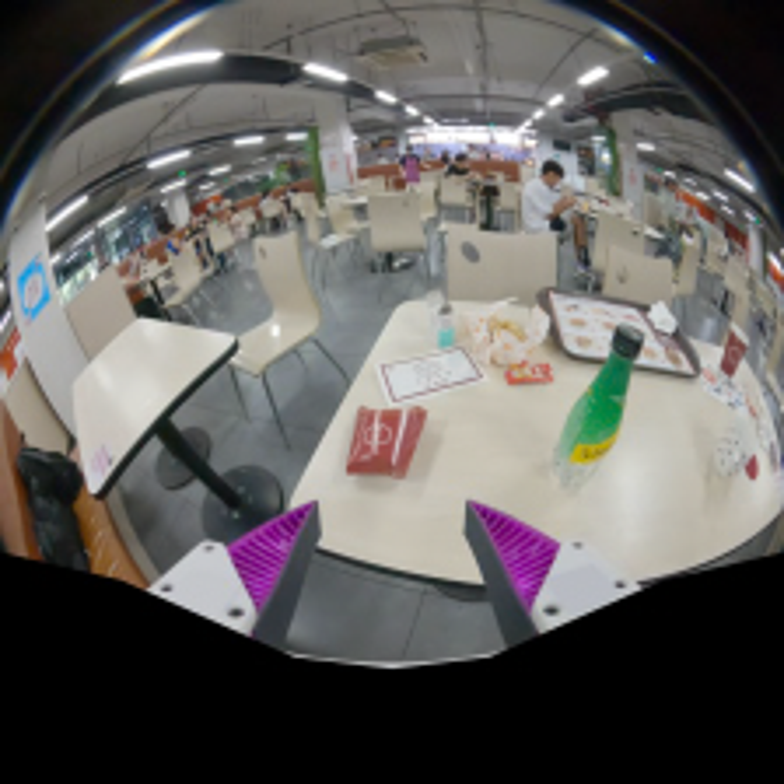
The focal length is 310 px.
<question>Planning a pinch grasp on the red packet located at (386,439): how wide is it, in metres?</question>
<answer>approximately 0.085 metres</answer>
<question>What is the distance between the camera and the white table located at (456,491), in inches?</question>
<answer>approximately 13.9 inches</answer>
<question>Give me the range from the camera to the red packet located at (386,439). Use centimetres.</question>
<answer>approximately 37.9 centimetres</answer>
